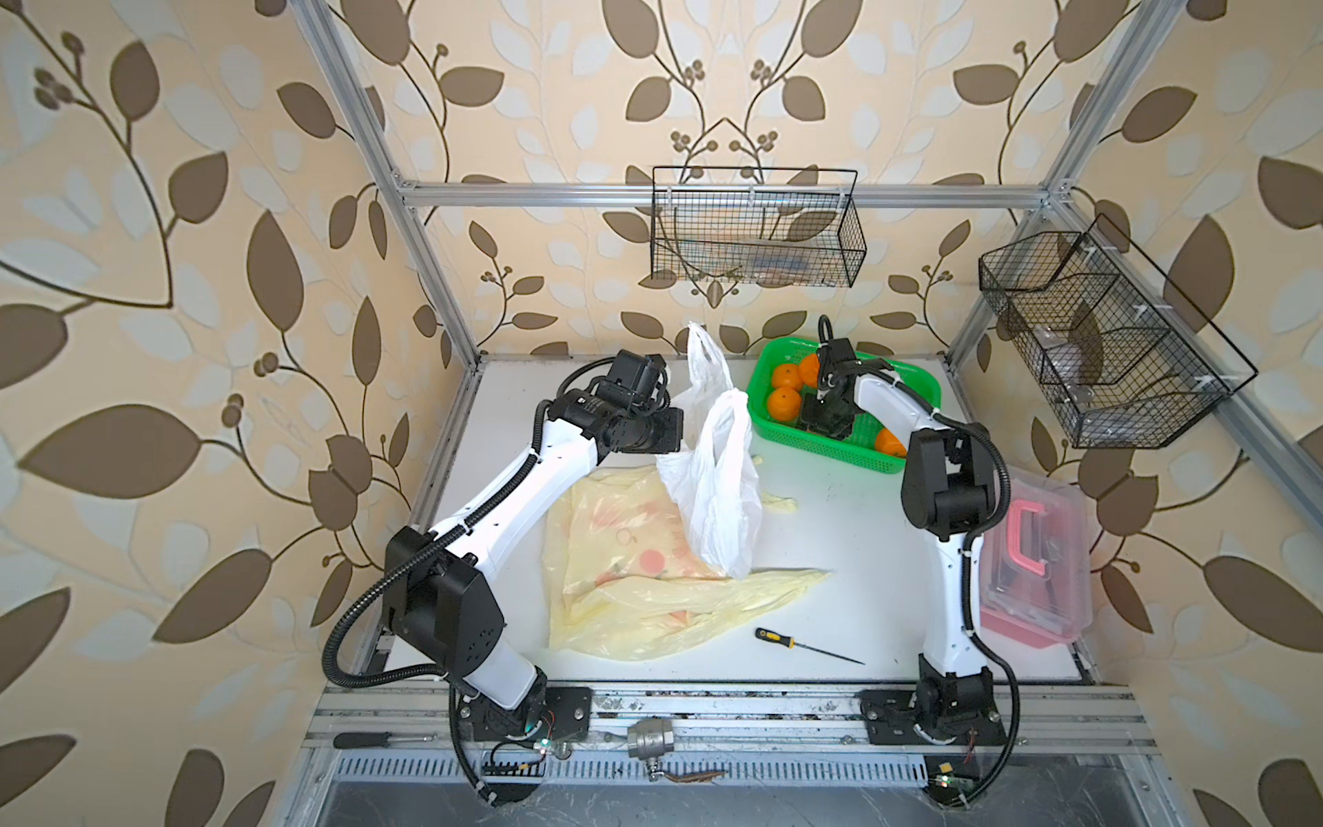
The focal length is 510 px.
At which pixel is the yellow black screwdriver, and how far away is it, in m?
(765, 633), 0.822 m
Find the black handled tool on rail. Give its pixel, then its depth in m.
(344, 740), 0.724 m
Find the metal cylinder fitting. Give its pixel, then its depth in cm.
(649, 738), 70.0 cm
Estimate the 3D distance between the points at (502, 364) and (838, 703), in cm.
98.7
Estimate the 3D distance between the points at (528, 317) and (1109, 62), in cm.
113.0
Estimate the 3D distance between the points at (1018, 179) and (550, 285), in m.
0.931
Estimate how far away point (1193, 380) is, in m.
0.642
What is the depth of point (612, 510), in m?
0.948
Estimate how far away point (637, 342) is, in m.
1.231
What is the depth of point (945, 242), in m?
1.020
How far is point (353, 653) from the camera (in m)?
0.854
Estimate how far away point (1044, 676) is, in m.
0.791
